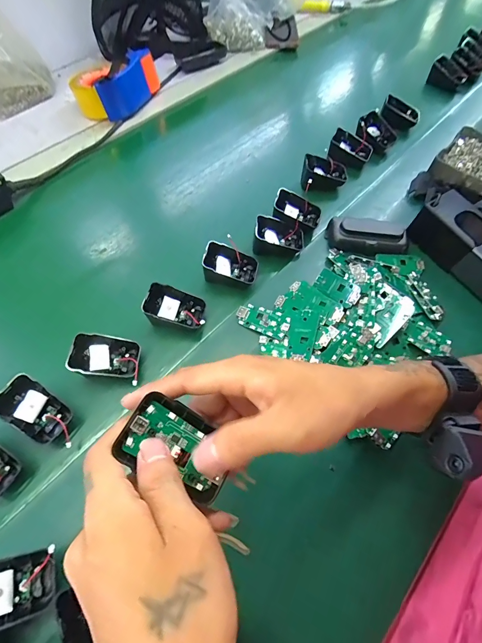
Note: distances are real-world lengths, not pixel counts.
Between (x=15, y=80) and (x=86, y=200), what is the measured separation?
0.23 meters

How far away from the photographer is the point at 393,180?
0.55m

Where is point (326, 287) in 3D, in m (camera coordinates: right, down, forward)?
(0.105, -0.042, 0.415)

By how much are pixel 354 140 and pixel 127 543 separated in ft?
2.04

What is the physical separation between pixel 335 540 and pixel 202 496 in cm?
18.4

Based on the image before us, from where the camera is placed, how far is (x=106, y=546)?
15.1 centimetres

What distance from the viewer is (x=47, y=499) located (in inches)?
12.48

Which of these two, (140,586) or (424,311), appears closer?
(140,586)

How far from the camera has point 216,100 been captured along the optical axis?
0.90 meters

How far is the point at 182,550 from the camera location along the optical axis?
0.499 ft

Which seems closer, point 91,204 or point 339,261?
point 339,261

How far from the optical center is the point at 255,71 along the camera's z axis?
2.693 ft

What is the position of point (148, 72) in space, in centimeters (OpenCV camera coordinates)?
(-16.9, -45.4, 61.4)

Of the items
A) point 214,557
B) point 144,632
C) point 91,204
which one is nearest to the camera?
point 144,632

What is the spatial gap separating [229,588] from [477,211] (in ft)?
1.65

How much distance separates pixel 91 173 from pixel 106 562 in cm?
66.1

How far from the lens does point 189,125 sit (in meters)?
0.79

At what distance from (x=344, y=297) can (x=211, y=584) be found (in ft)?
1.04

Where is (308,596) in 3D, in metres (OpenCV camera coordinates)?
(0.058, 0.238, 0.292)

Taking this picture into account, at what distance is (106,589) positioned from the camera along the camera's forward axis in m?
0.14

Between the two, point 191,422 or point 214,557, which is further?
point 191,422

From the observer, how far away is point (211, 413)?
241 mm

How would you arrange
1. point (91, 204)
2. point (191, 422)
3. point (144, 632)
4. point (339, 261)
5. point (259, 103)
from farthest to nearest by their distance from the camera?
point (259, 103) → point (91, 204) → point (339, 261) → point (191, 422) → point (144, 632)
